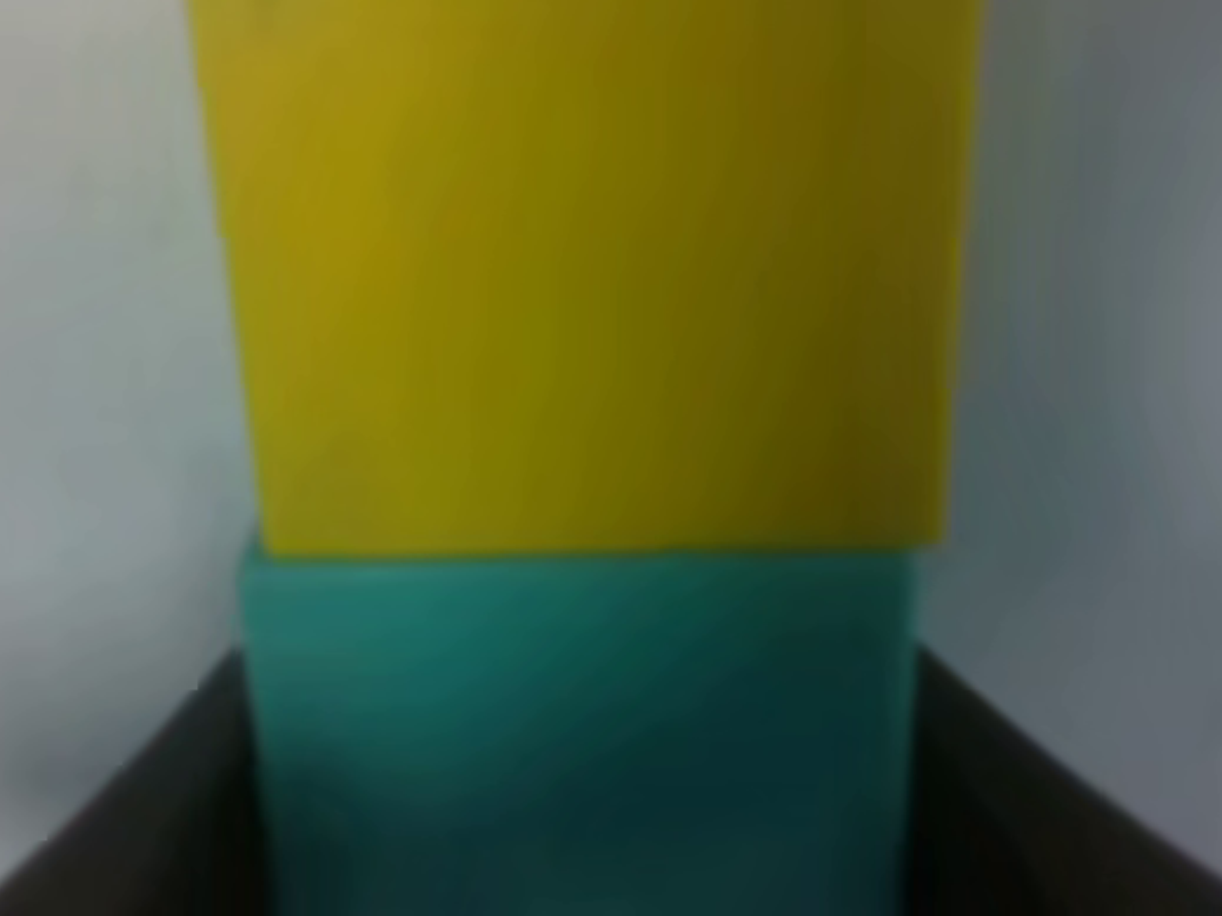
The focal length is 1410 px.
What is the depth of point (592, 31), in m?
0.077
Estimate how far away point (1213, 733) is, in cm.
13.9
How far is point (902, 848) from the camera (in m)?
0.097
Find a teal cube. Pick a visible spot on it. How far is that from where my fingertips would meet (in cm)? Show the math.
Where the fingertips would meet: pixel (548, 723), depth: about 12.0 cm
Teal cube: pixel (582, 731), depth: about 9.4 cm
Ahead = object depth - fingertip depth = 9.4 - 12.0 = -2.6 cm
Right of the fingertips: about 0.1 cm
Down from the fingertips: about -0.6 cm
Distance = sqrt(ahead^2 + right^2 + down^2) = sqrt((-2.6)^2 + 0.1^2 + (-0.6)^2) = 2.7 cm
